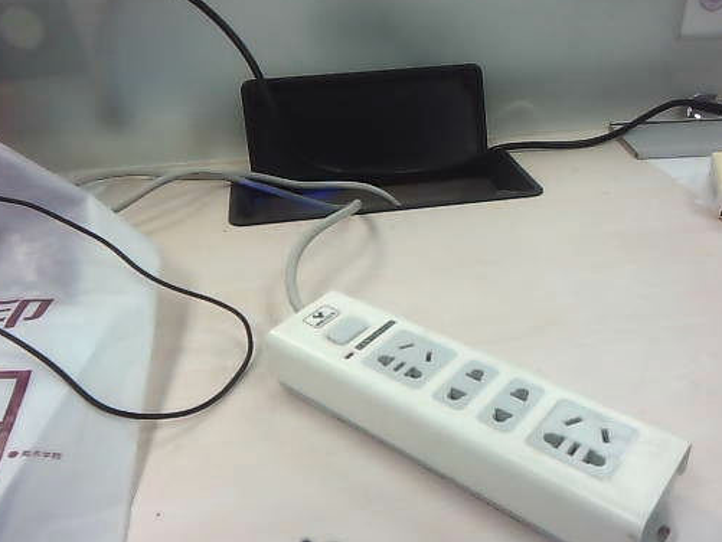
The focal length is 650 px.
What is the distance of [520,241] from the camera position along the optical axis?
47.8 centimetres

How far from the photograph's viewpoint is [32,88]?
601mm

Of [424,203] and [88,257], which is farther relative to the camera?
[424,203]

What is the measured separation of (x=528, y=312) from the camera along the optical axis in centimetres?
39.8

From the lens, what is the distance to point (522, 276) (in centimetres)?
43.4

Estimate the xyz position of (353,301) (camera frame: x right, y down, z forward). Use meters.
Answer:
(-0.004, 0.017, 0.354)

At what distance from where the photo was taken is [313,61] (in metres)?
0.62

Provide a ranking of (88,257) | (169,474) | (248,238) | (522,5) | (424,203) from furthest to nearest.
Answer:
1. (522,5)
2. (424,203)
3. (248,238)
4. (88,257)
5. (169,474)

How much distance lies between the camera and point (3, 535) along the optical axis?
0.837ft

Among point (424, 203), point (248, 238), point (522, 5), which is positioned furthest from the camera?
point (522, 5)

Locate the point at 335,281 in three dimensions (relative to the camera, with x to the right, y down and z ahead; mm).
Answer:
(-18, 7, 442)

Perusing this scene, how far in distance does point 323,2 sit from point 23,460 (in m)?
0.46

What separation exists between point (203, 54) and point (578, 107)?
0.37 meters

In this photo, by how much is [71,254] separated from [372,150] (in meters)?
0.29

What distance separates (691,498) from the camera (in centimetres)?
27.0

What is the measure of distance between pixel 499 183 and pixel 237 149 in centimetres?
25.7

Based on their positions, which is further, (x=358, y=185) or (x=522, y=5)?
(x=522, y=5)

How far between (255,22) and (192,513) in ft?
1.47

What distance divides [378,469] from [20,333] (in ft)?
0.67

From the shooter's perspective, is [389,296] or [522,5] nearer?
[389,296]

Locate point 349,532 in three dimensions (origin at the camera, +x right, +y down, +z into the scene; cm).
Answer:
(-0.5, 10.8, 26.6)

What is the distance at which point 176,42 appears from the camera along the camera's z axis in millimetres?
593

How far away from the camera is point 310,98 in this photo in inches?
23.80
